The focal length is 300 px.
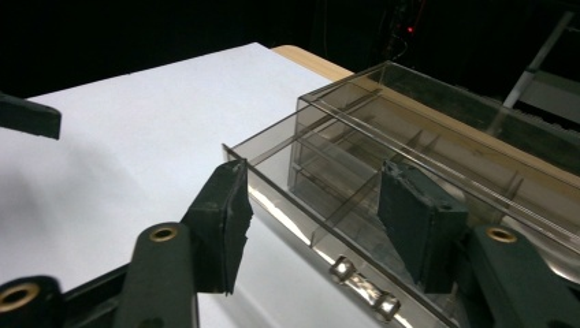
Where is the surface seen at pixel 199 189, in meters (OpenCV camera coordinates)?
(-0.086, 0.025, 0.284)

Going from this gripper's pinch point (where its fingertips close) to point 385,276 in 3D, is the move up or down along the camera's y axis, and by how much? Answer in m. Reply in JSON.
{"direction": "down", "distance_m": 0.044}

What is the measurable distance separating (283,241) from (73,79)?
1061 millimetres

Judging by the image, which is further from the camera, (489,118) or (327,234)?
(489,118)

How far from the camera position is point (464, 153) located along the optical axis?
0.912 feet

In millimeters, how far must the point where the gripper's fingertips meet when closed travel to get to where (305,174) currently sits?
146

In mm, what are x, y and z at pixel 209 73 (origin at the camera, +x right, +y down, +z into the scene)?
(-123, -140, 460)

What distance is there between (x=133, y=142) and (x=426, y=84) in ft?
1.008

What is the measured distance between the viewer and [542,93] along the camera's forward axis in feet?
4.231

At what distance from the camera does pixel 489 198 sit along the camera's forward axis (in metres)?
0.163

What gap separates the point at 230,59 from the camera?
0.501 metres

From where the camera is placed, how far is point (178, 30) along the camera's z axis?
1134 millimetres

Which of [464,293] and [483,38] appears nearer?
[464,293]

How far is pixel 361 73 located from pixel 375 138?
0.101 metres

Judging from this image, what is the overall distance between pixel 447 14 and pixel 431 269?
72.03 inches

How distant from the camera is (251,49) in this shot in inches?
21.17

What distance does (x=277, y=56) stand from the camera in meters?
0.526

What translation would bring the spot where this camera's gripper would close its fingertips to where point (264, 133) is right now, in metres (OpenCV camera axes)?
(-0.026, -0.027, 0.089)

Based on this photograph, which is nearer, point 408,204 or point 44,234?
point 408,204

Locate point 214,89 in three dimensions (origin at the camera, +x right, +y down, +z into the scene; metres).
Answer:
(-0.108, -0.106, 0.425)

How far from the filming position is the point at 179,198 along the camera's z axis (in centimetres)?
27.3

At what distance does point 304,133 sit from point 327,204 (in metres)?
0.066

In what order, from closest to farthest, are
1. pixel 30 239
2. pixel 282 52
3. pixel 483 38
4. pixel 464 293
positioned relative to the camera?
pixel 464 293 → pixel 30 239 → pixel 282 52 → pixel 483 38

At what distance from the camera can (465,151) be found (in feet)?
0.906

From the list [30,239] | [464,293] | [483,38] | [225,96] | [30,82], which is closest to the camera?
[464,293]

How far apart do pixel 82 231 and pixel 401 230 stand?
0.255 m

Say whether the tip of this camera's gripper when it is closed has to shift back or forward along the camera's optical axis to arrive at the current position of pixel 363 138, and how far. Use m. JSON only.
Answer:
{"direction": "forward", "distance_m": 0.089}
